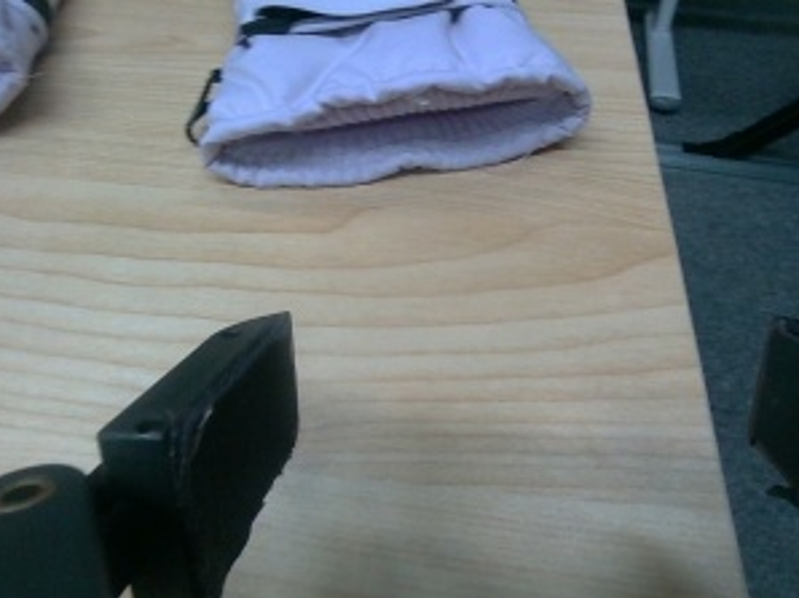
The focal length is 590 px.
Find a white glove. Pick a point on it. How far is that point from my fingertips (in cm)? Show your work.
Where the fingertips would meet: pixel (511, 355), depth ≈ 11.2 cm
White glove: pixel (382, 87), depth ≈ 16.6 cm
Forward = object depth - fingertip depth = 16.6 - 11.2 = 5.4 cm
Right of the fingertips ≈ -3.3 cm
Down from the fingertips ≈ -7.3 cm
Distance = √(forward² + right² + down²) = √(5.4² + (-3.3)² + (-7.3)²) = 9.7 cm
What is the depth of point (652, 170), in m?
0.197
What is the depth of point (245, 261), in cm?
16.2
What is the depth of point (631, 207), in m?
0.184
